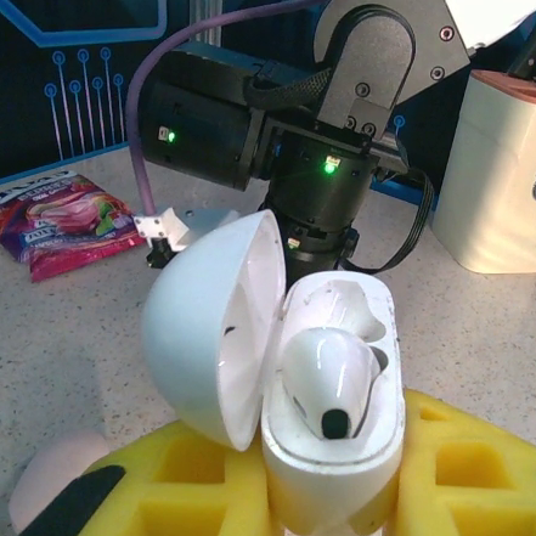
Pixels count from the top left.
A gripper closing on the white charging case needs an opening of about 1.7 inches.
Taking its longest dimension, the lid measures about 1.2 inches.
The distance between the camera and the lid comes out to 2.3 inches.
